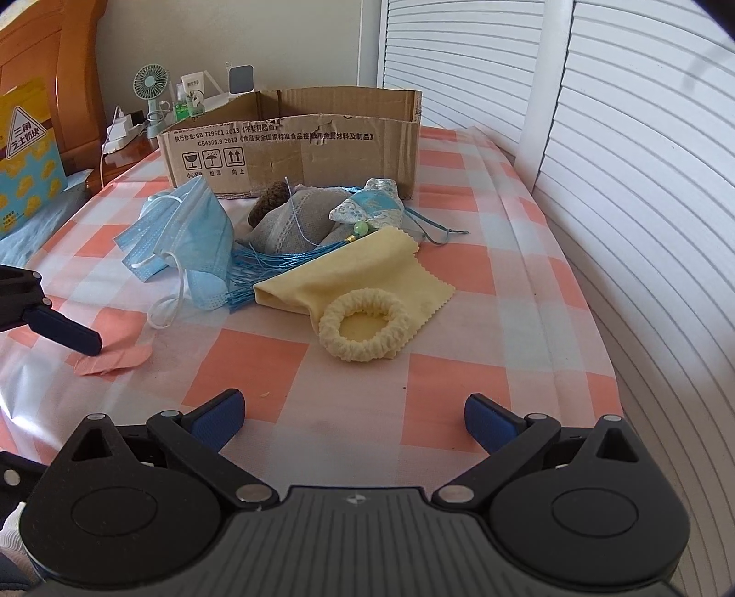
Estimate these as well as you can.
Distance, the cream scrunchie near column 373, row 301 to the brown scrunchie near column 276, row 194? 13.0cm
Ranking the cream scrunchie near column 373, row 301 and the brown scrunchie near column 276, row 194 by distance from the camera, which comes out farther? the brown scrunchie
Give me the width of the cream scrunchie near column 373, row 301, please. 4.7cm
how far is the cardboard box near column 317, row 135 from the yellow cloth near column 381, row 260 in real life 14.1cm
